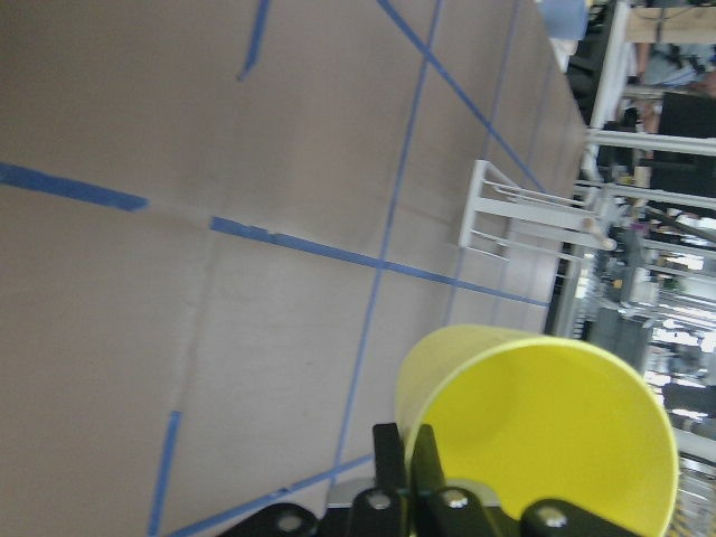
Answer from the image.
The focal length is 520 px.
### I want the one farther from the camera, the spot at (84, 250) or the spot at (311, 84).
the spot at (311, 84)

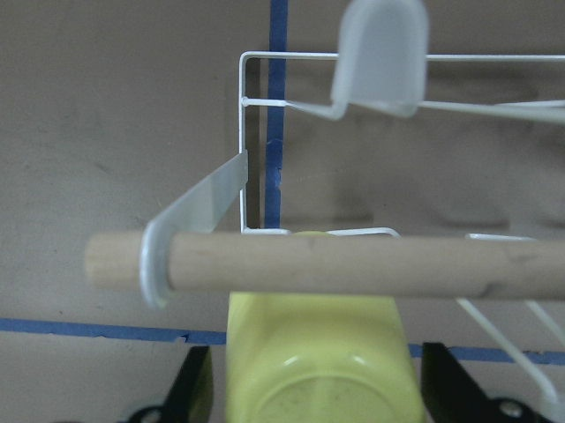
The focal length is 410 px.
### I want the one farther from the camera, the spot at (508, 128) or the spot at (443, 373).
the spot at (508, 128)

